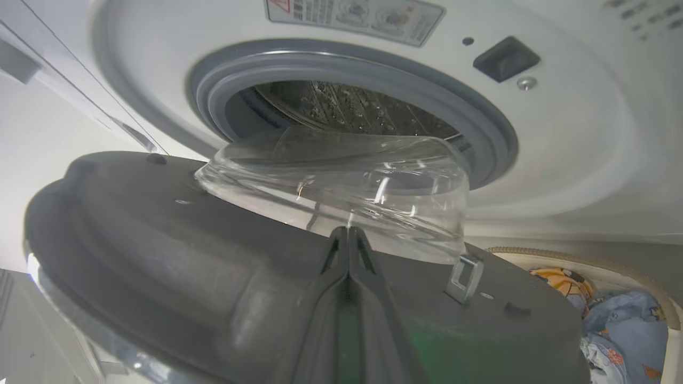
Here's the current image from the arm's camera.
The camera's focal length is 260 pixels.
how far between the spot at x=624, y=337 and the spot at x=617, y=355
Options: 2.4 cm | 1.2 cm
-> 2.4 cm
How much distance separates the camera from the spot at x=617, y=355?
Options: 14.3 cm | 31.4 cm
-> 31.4 cm
The spot at x=624, y=337 is less than 20 cm from camera, true?
Options: No | Yes
-> No
What distance separates the spot at x=604, y=37 from the spot at x=591, y=286?
Options: 41.7 cm | 20.5 cm | 10.1 cm | 84.8 cm
-> 41.7 cm
